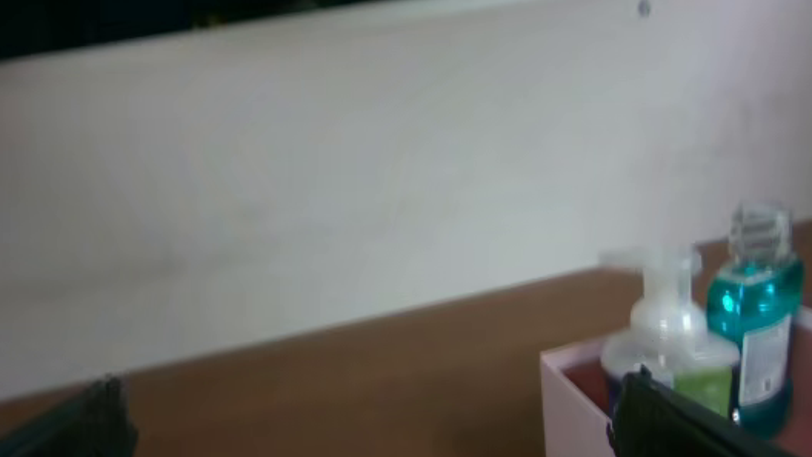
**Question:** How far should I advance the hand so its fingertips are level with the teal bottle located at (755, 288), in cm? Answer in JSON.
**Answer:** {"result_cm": 20.4}

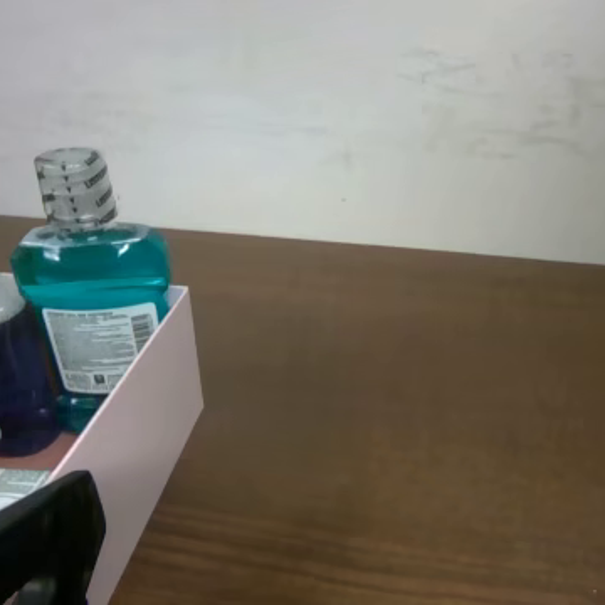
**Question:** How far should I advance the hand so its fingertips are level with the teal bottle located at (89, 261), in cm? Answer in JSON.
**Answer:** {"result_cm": 18.8}

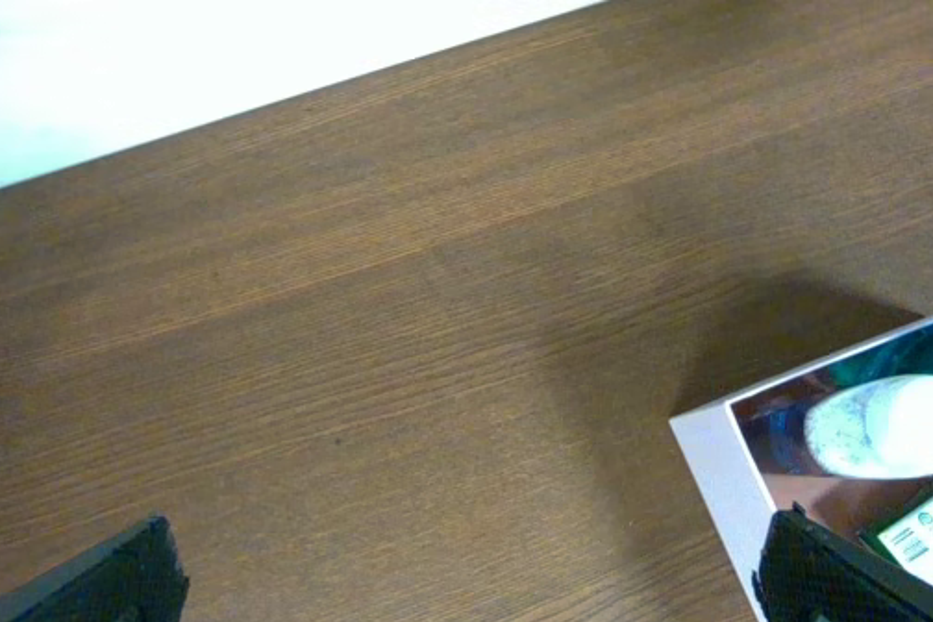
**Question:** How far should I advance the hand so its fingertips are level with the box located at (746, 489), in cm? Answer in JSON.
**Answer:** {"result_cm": 16.7}

